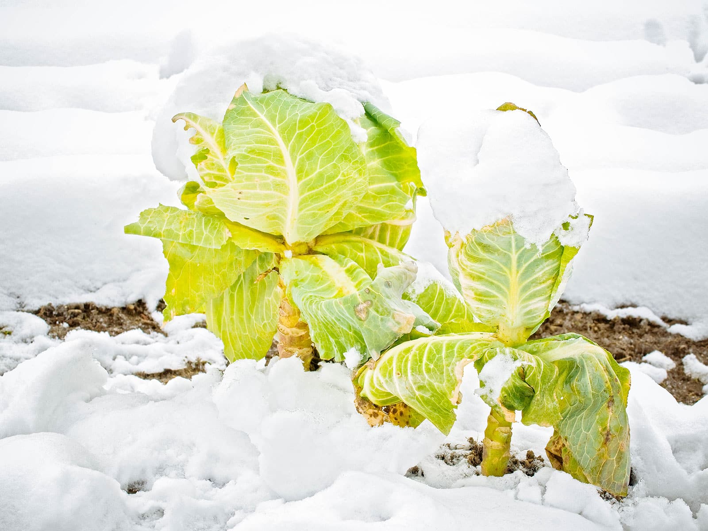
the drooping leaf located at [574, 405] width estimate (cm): 12.1
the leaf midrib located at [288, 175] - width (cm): 1.3
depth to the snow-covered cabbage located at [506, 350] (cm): 97.9
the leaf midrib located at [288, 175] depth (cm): 112.9
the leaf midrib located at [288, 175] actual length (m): 0.187
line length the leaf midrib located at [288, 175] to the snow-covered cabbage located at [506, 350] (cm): 34.6
